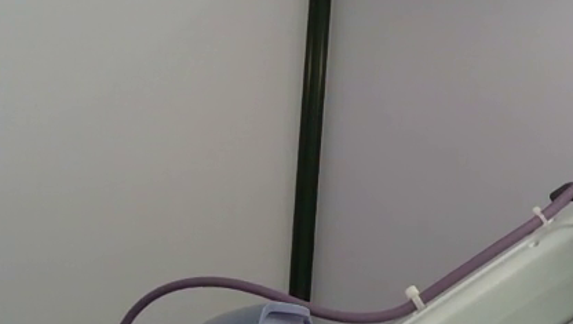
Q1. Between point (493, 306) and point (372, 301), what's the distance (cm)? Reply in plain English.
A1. Taking depth into account, point (493, 306) and point (372, 301) are 69.2 centimetres apart.

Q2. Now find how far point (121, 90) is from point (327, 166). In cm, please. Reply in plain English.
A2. In the real scene, point (327, 166) and point (121, 90) are separated by 39.3 centimetres, point to point.

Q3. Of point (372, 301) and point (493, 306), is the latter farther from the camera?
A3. no

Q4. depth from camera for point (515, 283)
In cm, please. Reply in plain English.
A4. The camera is separated from point (515, 283) by 32.2 centimetres.

